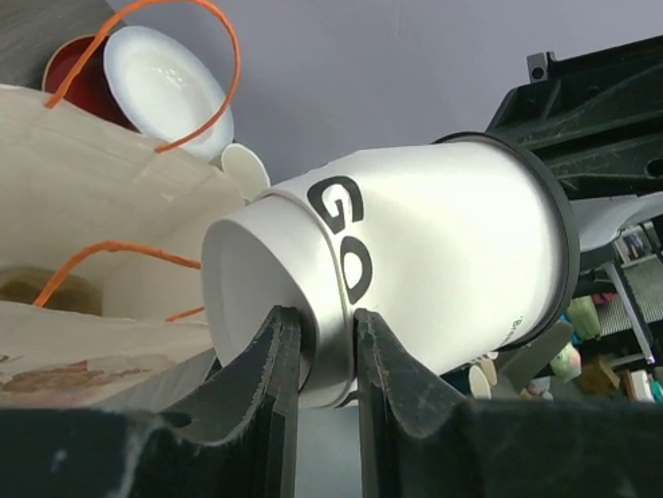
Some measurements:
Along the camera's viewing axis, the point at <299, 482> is 27.3 inches out.
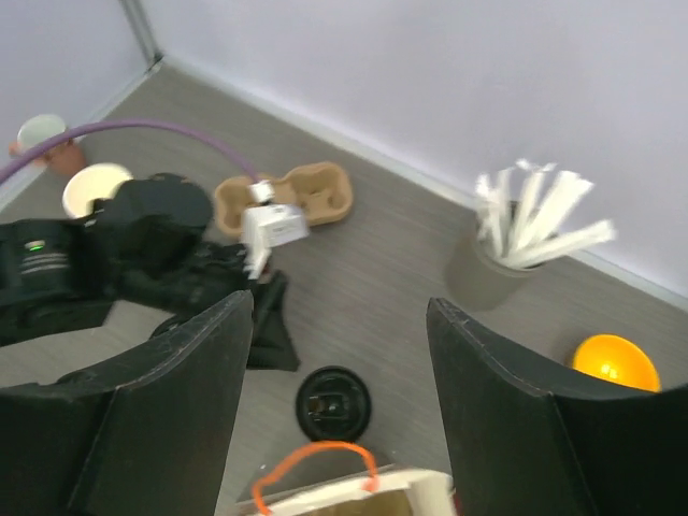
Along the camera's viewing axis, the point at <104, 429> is 2.3 inches out.
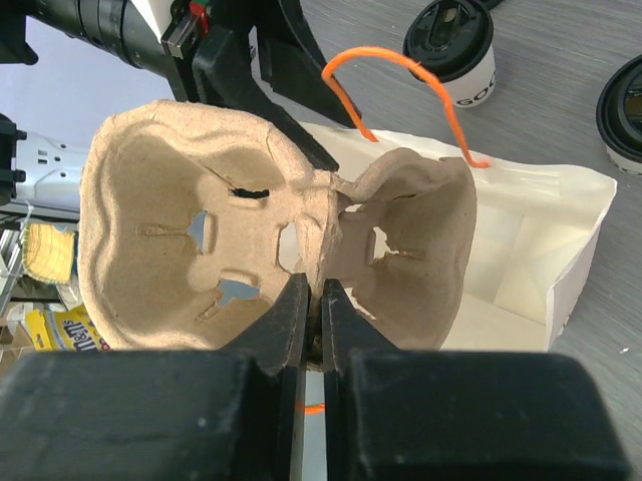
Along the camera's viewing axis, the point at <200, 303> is 7.2 inches out.
